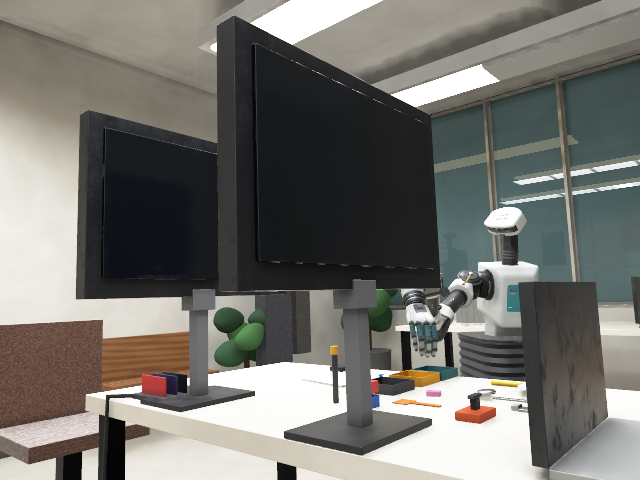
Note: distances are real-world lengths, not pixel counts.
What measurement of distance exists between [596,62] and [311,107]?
4895 mm

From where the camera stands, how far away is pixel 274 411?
129.1 cm

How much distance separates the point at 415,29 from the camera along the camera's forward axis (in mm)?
4133

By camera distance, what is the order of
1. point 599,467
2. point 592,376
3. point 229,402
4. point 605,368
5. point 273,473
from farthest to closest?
point 605,368 > point 273,473 > point 229,402 > point 592,376 > point 599,467

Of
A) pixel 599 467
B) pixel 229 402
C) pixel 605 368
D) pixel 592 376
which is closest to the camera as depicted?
pixel 599 467

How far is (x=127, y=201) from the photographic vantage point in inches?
52.36

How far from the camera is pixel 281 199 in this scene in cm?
91.0

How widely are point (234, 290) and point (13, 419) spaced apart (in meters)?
2.01

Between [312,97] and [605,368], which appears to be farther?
[605,368]

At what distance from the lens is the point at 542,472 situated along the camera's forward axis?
0.80 m

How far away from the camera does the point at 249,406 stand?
136.2 cm

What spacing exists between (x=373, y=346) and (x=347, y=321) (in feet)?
17.43

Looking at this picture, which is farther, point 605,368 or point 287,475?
point 605,368

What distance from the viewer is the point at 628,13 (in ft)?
11.16

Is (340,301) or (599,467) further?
(340,301)

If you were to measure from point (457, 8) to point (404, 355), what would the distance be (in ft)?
9.22

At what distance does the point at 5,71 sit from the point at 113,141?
323.8 centimetres

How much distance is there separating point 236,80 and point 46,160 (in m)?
3.69

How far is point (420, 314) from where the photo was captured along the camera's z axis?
1.45 meters

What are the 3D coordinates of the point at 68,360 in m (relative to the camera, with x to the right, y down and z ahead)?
(-1.221, 0.585, 2.452)

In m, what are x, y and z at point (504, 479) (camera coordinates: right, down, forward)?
(0.282, 0.366, 0.772)

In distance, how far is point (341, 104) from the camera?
1.08 metres

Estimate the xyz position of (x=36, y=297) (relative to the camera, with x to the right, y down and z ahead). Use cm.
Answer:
(-213.4, 43.3, 380.1)
